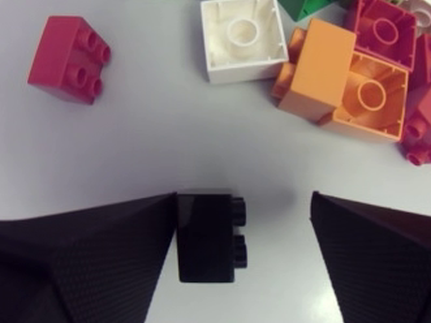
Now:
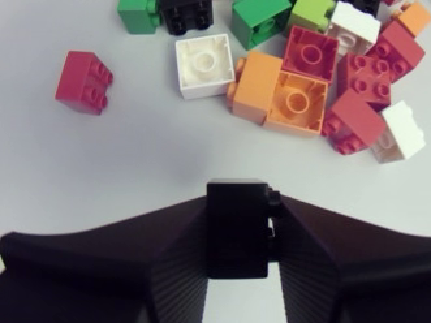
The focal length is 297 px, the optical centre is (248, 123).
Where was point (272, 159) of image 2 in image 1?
[330, 170]
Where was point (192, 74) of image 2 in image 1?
[222, 50]
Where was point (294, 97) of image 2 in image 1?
[368, 87]
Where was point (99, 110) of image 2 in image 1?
[91, 98]
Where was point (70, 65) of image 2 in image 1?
[51, 35]
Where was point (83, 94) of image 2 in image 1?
[66, 75]
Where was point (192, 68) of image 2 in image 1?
[223, 41]
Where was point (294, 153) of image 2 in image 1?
[358, 162]
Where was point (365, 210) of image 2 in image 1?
out of view
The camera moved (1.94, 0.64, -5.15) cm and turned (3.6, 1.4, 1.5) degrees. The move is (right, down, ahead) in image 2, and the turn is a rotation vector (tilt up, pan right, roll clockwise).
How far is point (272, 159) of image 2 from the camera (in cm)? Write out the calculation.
Same point in image 1: (330, 170)
Lens distortion: small
With the camera's turn undone = (330, 170) rotated by (-3.6, -1.4, -1.5) degrees = (325, 187)
Shift in x = 325 − 272 = 53 px
Pixels from centre = 325 − 248 = 77 px
Depth = (focal length × move right − pixels from centre × move ahead) ÷ shift = (297 × 1.94 − 77 × (-5.15)) ÷ 53 = (576.18 − (-396.55)) ÷ 53 = 972.73 ÷ 53 = 18.4 cm
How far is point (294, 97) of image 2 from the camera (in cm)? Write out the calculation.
Same point in image 1: (368, 87)
Lens distortion: too large to triangulate
Depth ≈ 17.0 cm
